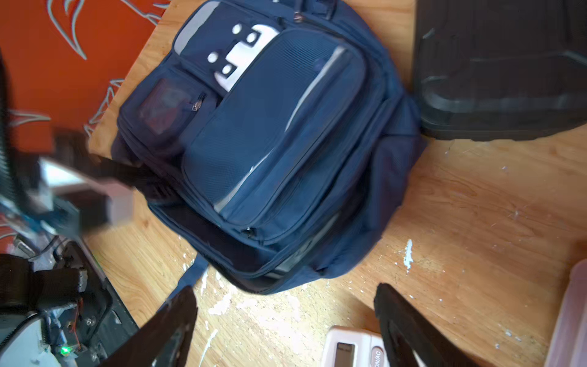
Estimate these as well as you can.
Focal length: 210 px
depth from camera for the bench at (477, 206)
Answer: Along the camera's viewing axis, the bench at (477, 206) is 0.211 m out.
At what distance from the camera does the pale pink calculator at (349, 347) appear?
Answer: The distance between the lens and the pale pink calculator at (349, 347) is 0.192 m.
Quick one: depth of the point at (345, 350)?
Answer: In this image, the depth of the point at (345, 350) is roughly 0.191 m.
